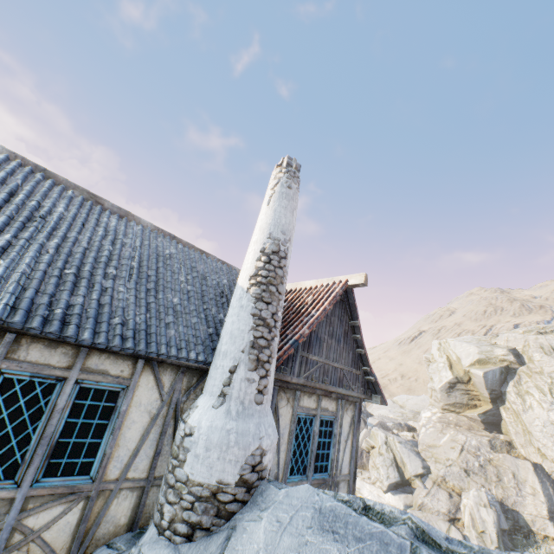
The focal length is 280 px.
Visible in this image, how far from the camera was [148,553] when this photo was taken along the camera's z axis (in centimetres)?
362

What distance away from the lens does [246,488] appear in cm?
406

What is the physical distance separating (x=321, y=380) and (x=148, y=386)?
391 cm

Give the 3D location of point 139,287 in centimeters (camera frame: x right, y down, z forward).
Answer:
(-266, 21, 537)

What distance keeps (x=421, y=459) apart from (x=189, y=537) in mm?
29621

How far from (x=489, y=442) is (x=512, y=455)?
1.67m

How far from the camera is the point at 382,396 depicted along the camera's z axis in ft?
26.5

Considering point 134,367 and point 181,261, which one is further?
point 181,261

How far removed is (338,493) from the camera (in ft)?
15.6

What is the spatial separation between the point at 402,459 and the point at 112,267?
3036cm

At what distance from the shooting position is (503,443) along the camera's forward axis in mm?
25422

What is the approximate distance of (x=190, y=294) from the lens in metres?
6.32

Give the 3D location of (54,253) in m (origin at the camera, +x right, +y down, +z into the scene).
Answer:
(-3.60, -0.39, 4.50)

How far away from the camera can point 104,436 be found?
4211 mm

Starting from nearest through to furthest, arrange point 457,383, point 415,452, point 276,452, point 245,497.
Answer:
point 245,497 → point 276,452 → point 415,452 → point 457,383

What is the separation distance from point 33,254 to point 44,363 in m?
1.63

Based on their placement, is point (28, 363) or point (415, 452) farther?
point (415, 452)

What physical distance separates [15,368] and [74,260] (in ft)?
5.98

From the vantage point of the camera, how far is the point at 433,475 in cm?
2428

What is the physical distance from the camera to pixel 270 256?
18.4 feet

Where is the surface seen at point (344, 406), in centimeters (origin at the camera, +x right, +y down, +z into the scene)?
(181, 350, 749)

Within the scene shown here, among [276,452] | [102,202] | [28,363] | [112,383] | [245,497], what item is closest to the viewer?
[28,363]
